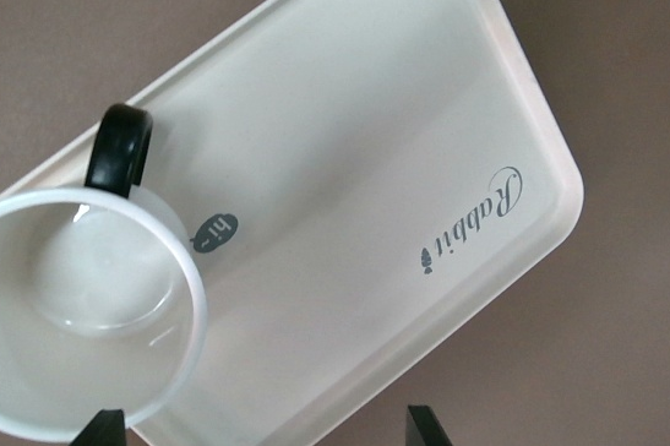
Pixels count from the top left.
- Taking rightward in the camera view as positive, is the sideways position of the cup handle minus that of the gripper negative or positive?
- Negative.
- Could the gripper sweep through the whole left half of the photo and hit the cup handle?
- Yes.
